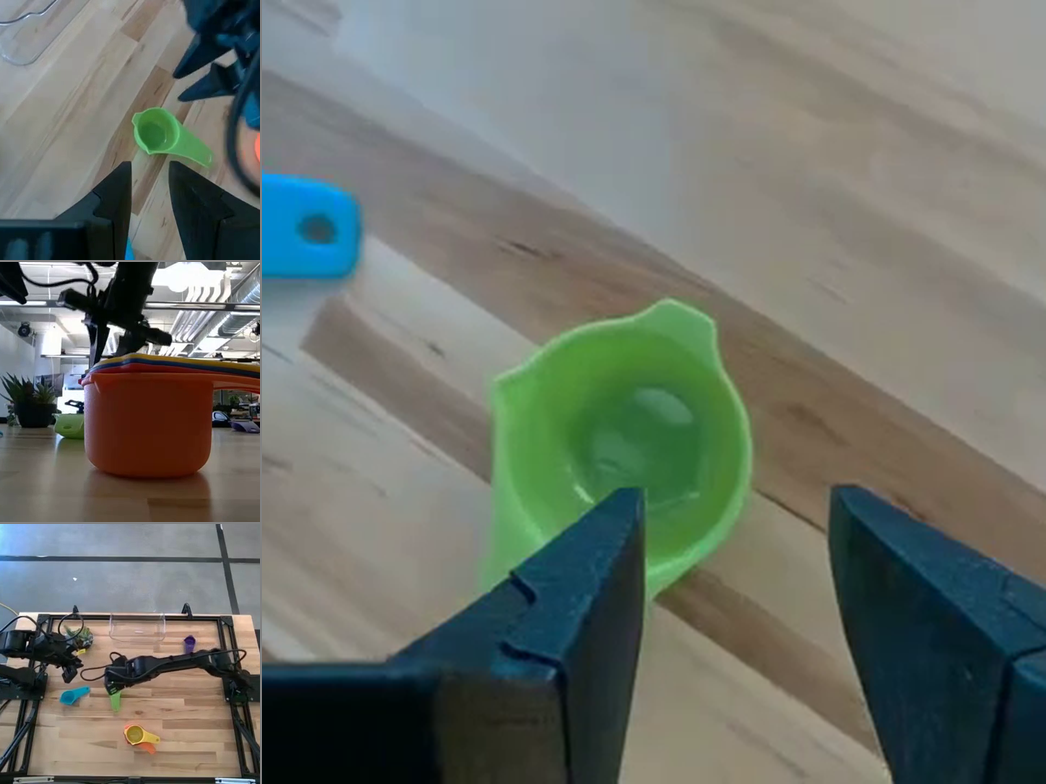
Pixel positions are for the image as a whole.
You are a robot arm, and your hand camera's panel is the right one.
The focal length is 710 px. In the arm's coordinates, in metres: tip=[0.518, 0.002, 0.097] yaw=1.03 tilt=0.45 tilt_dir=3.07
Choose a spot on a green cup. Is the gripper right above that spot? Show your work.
Green cup: at (619, 453)
Spot straight below the gripper: (786, 471)
Error right in the picture: about -0.048 m
Error up in the picture: about 0.005 m
Picture right, in the arm's axes = (cos(yaw), sin(yaw)) = (cos(1.03), sin(1.03)) = (0.515, 0.857)
Picture up, in the arm's axes = (-sin(yaw), cos(yaw)) = (-0.857, 0.515)
Move = error right * picture right + error up * picture up = -0.048 * (0.515, 0.857) + 0.005 * (-0.857, 0.515) = (-0.029, -0.039) m
Target = tip + move = (0.518, 0.002) + (-0.029, -0.039) = (0.489, -0.037) m
Distance to move = sqrt((-0.029)^2 + (-0.039)^2) = 0.049 m
Lined up (within 0.02 m)? 0.049 >= 0.02, so no
